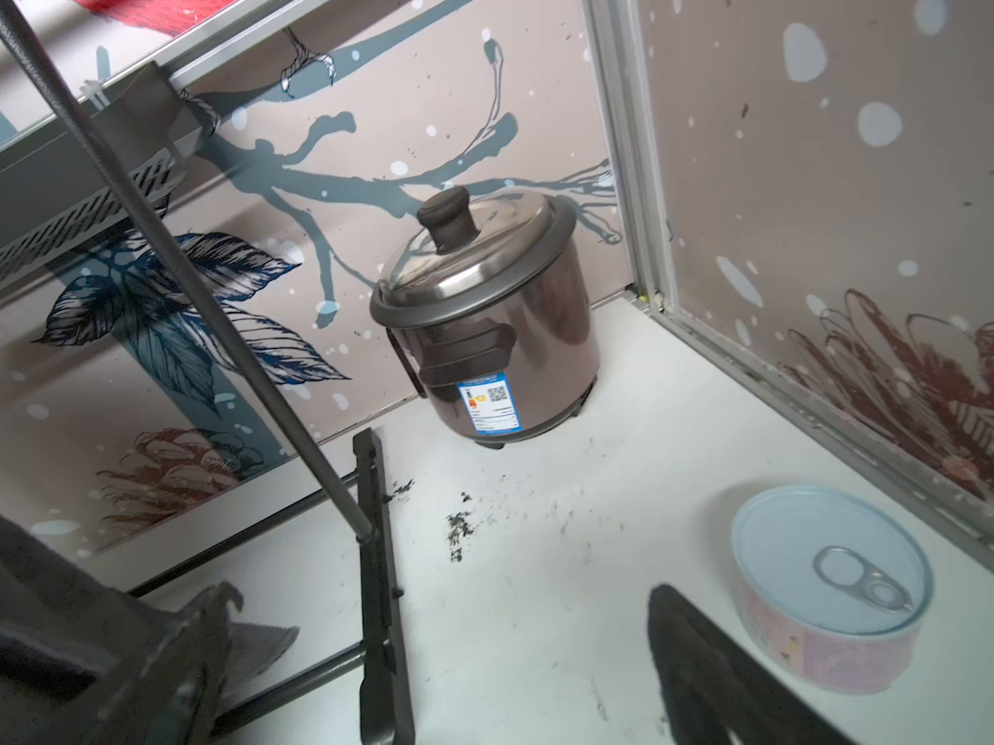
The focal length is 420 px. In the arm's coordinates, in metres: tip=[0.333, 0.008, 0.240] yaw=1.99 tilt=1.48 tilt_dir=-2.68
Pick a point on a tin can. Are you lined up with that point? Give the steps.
Tin can: at (834, 582)
Where the gripper would land if it went straight down: below the picture
Error right in the picture: about 0.135 m
Error up in the picture: about 0.067 m
Picture right, in the arm's axes = (cos(yaw), sin(yaw)) = (cos(1.99), sin(1.99)) = (-0.407, 0.913)
Picture up, in the arm's axes = (-sin(yaw), cos(yaw)) = (-0.913, -0.407)
Move = error right * picture right + error up * picture up = 0.135 * (-0.407, 0.913) + 0.067 * (-0.913, -0.407) = (-0.116, 0.096) m
Goal = tip + move = (0.333, 0.008) + (-0.116, 0.096) = (0.217, 0.104) m
Length of the move = sqrt((-0.116)^2 + 0.096^2) = 0.151 m
Lined up (within 0.02 m)? 0.151 >= 0.02, so no
